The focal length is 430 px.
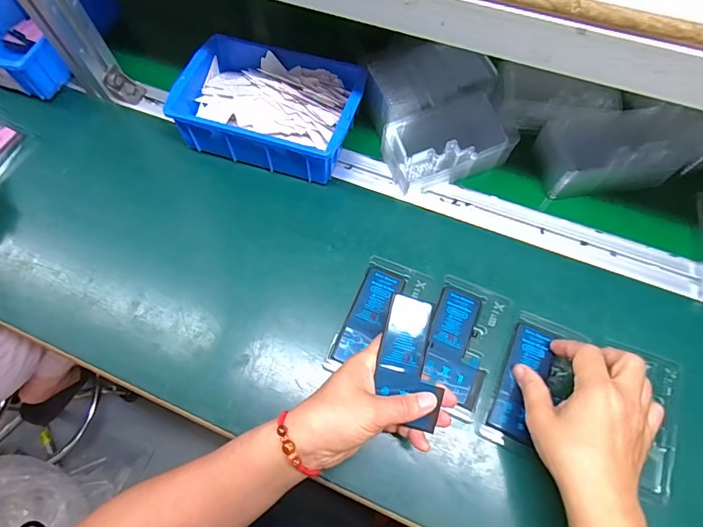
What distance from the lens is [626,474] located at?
1.049 feet

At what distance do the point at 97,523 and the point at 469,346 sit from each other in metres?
0.35

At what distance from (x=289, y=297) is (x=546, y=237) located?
28.9cm

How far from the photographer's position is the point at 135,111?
55.5 centimetres

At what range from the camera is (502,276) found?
1.474 ft

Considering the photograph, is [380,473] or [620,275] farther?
[620,275]

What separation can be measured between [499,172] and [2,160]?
24.14 inches

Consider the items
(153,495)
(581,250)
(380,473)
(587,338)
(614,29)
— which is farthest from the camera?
(581,250)

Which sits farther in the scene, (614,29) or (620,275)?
(620,275)

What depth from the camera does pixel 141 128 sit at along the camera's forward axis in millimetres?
545

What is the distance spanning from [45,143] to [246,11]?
0.43 meters

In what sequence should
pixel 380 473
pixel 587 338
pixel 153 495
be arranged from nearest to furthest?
pixel 153 495 → pixel 380 473 → pixel 587 338

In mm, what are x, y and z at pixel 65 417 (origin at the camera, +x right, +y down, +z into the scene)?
(-675, 364, 963)

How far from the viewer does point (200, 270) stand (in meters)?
0.46

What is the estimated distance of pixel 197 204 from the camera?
49.2cm

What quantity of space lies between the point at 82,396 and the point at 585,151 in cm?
112.7

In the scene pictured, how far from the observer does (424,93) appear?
1.561 ft

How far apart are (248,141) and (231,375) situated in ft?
0.82

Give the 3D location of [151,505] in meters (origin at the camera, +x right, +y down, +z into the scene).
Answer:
(-0.160, 0.193, 0.329)

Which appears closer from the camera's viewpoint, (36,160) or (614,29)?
(614,29)

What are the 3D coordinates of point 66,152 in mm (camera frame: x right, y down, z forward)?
(-355, -138, 508)

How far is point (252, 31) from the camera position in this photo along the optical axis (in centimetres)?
78.4

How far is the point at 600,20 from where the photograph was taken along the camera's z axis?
291 millimetres
